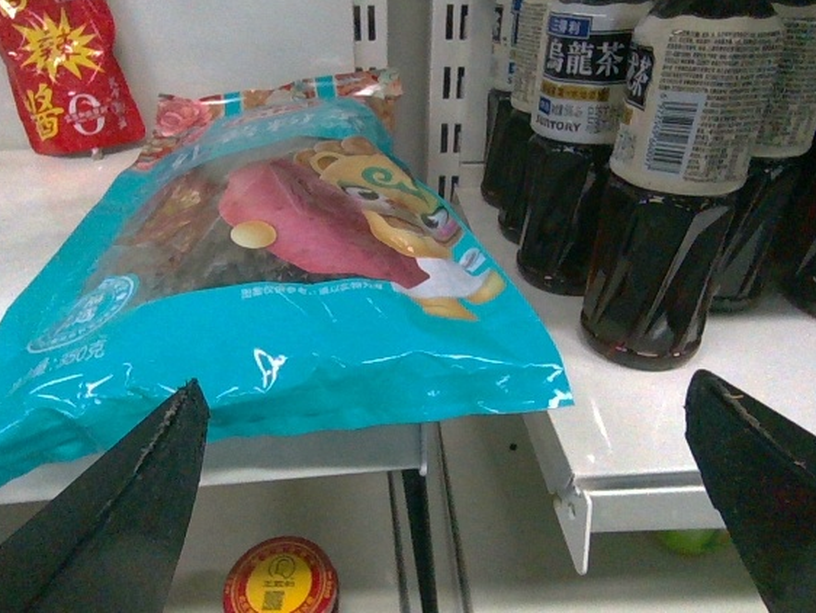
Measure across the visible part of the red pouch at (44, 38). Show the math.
Physical span ≈ 9.0 cm
Edges: (1, 55), (109, 13)
Apparent span = sqrt((109 - 1)^2 + (55 - 13)^2) = 116 px
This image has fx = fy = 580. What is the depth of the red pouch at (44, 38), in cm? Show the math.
Distance from the camera = focal length * physical span / apparent span = 580 * 9.0 / 116 = 45.0 cm
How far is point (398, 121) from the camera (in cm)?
53.3
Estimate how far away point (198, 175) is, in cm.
31.5
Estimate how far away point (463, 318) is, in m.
0.210
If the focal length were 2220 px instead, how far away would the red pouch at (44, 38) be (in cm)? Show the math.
Distance from the camera = focal length * physical span / apparent span = 2220 * 9.0 / 116 = 172.2 cm
